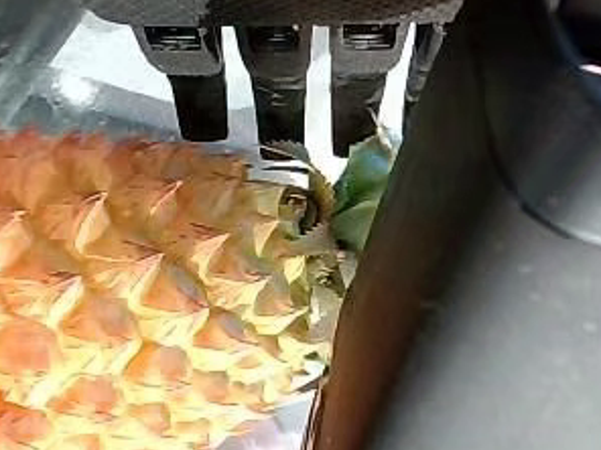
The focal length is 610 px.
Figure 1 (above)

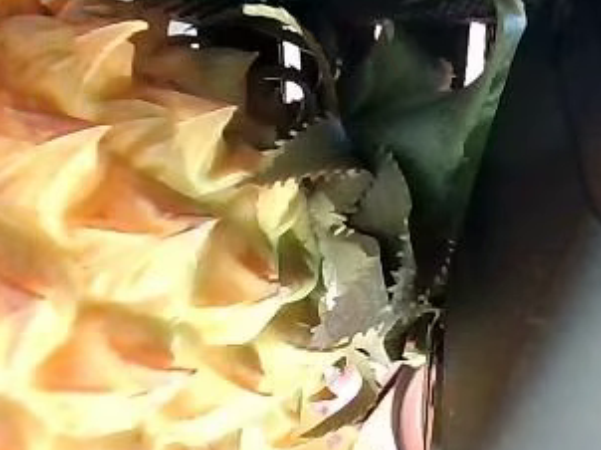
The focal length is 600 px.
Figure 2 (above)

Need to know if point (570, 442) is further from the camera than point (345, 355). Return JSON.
{"value": false}
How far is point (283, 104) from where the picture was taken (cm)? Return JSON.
{"value_cm": 9}
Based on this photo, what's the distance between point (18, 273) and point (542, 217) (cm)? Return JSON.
{"value_cm": 6}
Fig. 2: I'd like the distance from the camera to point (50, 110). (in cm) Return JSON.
{"value_cm": 8}
